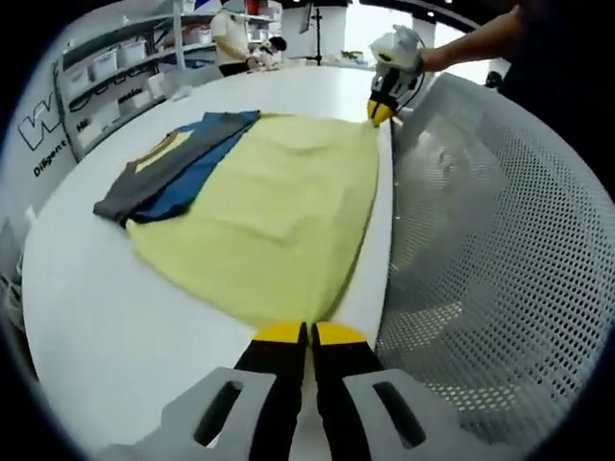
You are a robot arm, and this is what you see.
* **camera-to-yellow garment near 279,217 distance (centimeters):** 18.2
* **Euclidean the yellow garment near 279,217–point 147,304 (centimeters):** 14.4
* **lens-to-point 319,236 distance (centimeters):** 16.8
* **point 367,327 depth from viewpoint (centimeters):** 12.3
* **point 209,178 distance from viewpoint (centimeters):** 22.5
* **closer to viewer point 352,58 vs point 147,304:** point 147,304
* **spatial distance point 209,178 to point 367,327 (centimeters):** 23.3
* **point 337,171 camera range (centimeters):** 23.1
